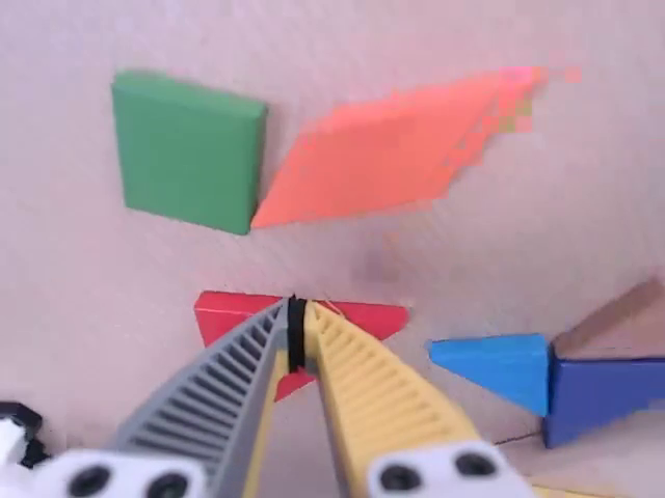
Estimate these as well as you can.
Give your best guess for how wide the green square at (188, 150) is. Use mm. 35 mm
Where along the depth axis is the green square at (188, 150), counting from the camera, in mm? 111 mm
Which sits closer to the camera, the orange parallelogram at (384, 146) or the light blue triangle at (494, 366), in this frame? The orange parallelogram
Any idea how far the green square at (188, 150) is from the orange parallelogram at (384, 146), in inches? 1.8 in
